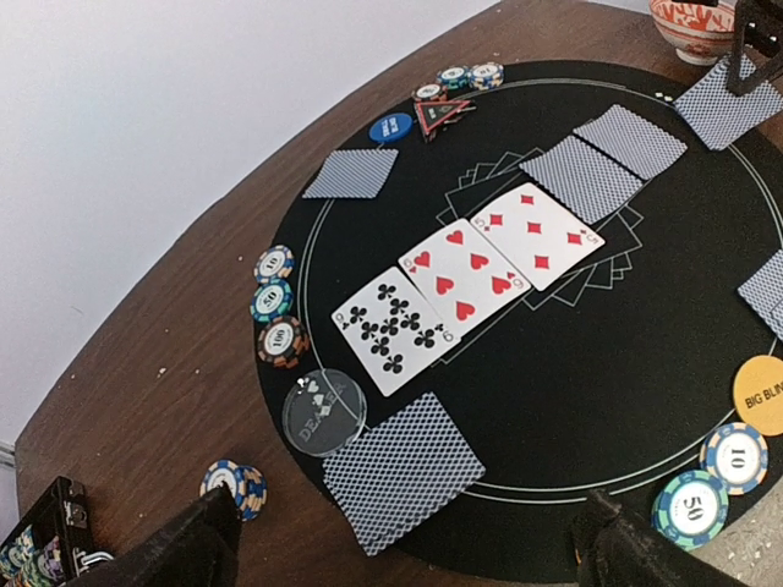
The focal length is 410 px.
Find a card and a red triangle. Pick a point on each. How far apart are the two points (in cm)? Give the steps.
Card: pixel (395, 333), depth ≈ 28.0 cm
Red triangle: pixel (433, 113), depth ≈ 38.5 cm
Difference across the image ≈ 21.6 cm
Depth difference = 38.5 - 28.0 = 10.5 cm
Distance = sqrt(difference across the image^2 + depth difference^2) = sqrt(21.6^2 + 10.5^2) = 24.0 cm
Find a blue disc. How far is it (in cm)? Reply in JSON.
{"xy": [393, 127], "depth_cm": 40.6}
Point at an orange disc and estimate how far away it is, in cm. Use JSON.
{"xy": [760, 378], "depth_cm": 17.4}
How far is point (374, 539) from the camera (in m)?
0.209
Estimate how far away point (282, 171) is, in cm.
45.1
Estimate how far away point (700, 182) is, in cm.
25.3
